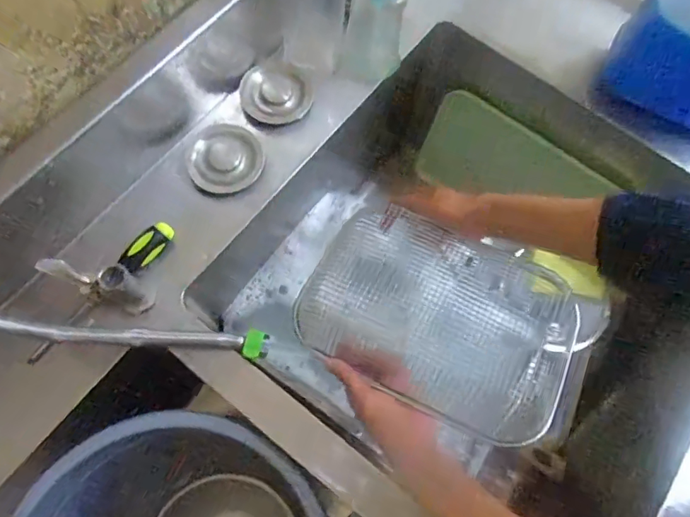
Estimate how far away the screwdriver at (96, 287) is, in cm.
48.2
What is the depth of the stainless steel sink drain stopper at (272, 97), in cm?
57.3
